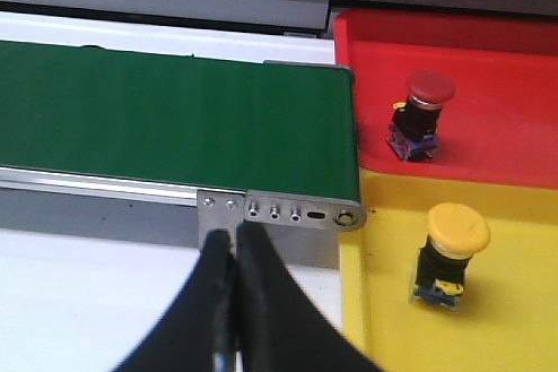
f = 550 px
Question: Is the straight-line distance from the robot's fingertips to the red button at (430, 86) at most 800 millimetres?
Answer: Yes.

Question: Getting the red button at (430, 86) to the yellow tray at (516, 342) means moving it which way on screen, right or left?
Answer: Right.

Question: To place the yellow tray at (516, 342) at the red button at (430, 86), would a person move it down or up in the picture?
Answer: Up.

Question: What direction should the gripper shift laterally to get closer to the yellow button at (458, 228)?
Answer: Right.

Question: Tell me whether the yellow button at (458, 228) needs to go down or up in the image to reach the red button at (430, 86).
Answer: Up.

